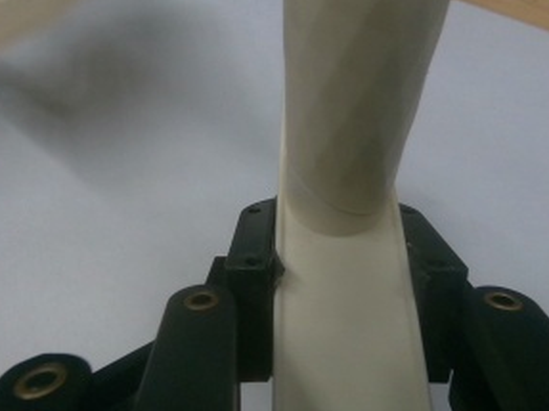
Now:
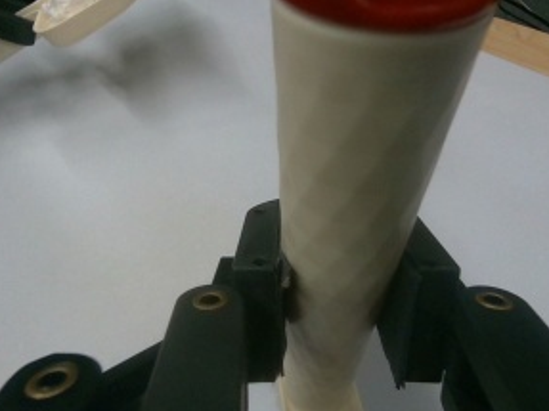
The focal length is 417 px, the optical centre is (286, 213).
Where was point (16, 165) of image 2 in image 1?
out of view
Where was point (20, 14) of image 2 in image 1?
out of view
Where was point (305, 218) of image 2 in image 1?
moved
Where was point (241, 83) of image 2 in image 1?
[199, 60]
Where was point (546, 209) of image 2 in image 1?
out of view
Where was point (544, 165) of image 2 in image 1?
out of view
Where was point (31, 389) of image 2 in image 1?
on the gripper
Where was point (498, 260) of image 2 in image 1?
out of view
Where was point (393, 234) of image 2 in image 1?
on the gripper
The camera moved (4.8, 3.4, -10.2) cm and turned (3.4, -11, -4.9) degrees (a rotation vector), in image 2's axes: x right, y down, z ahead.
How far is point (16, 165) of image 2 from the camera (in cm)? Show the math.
In image 1: out of view, so can't triangulate
Estimated depth ≈ 37.3 cm
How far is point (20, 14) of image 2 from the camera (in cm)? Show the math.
In image 1: out of view, so can't triangulate
Estimated depth ≈ 37.1 cm
